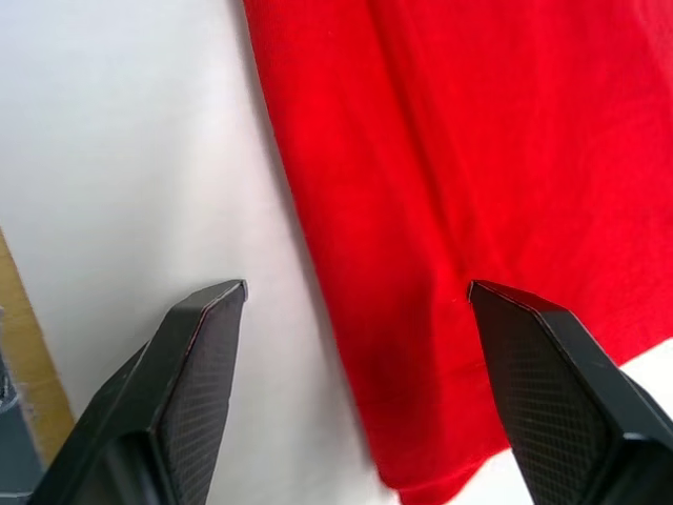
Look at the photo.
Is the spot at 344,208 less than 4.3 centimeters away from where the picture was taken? no
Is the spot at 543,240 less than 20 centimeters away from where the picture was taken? yes
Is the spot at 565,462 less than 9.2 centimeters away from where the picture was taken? yes
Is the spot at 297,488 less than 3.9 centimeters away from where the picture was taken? no
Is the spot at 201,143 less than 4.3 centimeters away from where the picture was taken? no
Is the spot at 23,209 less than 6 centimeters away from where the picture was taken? no
